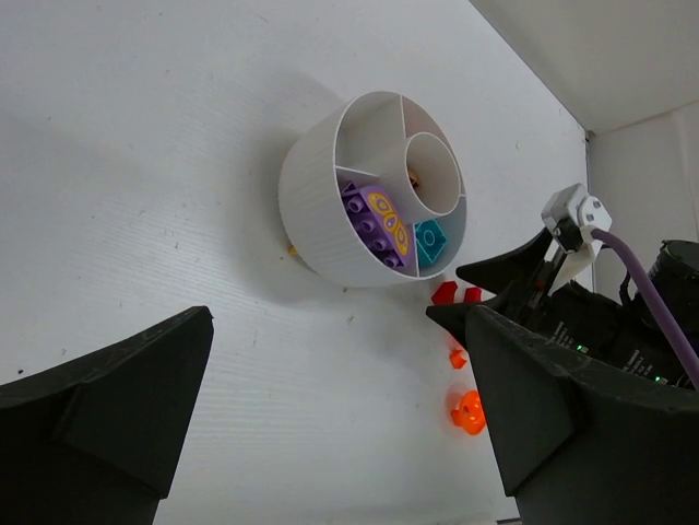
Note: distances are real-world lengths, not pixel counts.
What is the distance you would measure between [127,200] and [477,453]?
17.10 inches

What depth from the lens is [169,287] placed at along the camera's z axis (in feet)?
0.946

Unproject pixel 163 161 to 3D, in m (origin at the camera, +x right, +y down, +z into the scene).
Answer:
(-0.133, -0.075, 0.298)

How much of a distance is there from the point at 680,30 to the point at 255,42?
0.714 m

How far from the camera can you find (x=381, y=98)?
1.084 ft

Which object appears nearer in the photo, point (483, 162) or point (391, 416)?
point (391, 416)

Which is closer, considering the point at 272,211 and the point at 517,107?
the point at 272,211

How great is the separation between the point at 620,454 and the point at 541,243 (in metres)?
0.361

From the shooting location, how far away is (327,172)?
0.910 feet

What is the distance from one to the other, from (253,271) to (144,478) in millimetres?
235

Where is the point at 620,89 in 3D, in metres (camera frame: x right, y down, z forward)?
(0.514, -0.343, 0.809)

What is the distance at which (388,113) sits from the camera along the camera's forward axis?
0.336 m

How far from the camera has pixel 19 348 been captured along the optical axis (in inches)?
9.10

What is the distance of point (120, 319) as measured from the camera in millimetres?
266

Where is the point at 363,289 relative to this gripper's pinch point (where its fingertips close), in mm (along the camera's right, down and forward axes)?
(16, 3, 255)

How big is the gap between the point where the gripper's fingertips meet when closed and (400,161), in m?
0.169

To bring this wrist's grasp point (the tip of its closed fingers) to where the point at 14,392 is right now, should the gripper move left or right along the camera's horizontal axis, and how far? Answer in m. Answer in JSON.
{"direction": "left", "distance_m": 0.056}

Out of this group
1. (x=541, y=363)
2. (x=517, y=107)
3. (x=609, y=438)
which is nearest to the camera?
(x=609, y=438)

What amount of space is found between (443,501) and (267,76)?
1.449ft

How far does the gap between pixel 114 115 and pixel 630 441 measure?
0.322 meters

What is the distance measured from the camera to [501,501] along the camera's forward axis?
0.495 m

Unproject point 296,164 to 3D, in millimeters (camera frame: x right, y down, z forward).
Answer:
(-40, -75, 308)

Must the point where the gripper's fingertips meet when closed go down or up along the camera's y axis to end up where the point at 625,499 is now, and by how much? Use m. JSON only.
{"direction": "down", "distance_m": 0.020}

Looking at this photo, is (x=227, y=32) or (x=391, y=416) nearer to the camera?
(x=227, y=32)

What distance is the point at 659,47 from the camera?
714 mm

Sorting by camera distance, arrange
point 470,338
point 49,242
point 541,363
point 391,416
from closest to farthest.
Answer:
point 541,363 < point 470,338 < point 49,242 < point 391,416

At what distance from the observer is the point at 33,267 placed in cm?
24.1
